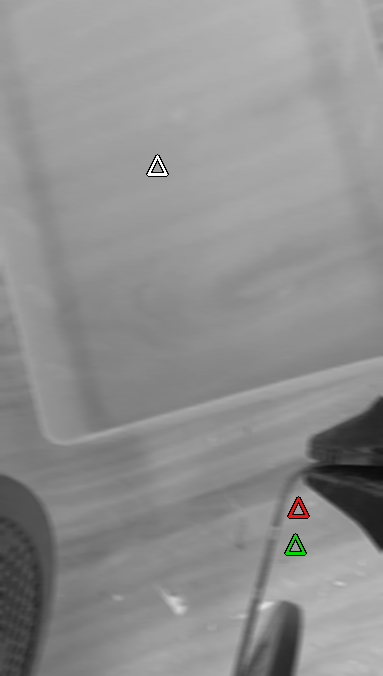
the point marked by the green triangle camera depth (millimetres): 312
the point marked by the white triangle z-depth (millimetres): 349
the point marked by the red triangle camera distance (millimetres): 315
